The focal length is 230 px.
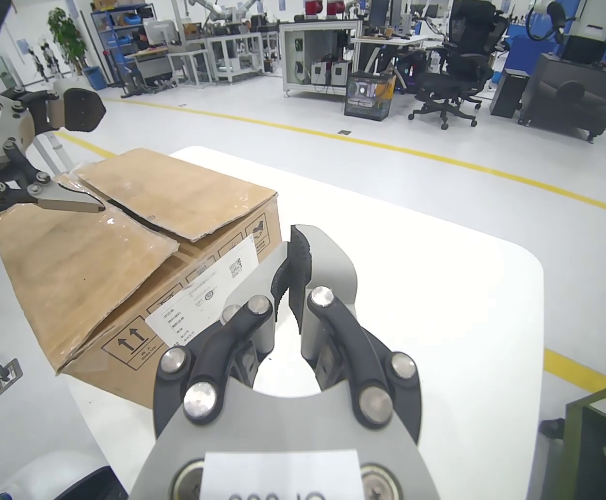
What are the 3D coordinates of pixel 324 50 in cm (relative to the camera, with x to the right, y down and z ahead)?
(29.6, -279.3, 310.9)

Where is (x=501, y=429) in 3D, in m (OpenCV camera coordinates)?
(0.212, 0.192, 0.237)

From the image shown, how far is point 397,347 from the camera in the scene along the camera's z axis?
30.4cm

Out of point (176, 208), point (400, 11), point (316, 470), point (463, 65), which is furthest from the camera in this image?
point (400, 11)

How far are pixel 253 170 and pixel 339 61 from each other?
319.2 cm

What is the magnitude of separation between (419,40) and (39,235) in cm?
359.0

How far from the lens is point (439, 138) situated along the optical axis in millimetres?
2246

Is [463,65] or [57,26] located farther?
[57,26]

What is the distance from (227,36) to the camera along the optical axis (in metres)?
3.91

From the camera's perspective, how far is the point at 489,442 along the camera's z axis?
0.757 feet

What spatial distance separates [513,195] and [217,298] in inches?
83.22

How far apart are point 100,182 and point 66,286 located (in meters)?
0.17

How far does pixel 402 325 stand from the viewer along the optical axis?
324 millimetres

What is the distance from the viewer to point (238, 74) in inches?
166.76

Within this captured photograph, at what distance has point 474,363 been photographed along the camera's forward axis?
28.6 cm

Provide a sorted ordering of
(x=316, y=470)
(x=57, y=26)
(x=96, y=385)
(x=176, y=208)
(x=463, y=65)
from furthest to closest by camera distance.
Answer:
(x=57, y=26), (x=463, y=65), (x=176, y=208), (x=96, y=385), (x=316, y=470)

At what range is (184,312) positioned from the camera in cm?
21.4

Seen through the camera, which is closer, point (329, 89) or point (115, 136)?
point (115, 136)

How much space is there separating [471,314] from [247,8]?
245.56 inches

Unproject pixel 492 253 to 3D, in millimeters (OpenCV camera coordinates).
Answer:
(330, 8, 405)

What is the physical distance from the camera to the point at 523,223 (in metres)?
1.40

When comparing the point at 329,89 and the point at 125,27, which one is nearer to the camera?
the point at 329,89

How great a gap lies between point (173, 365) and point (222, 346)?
0.01 m
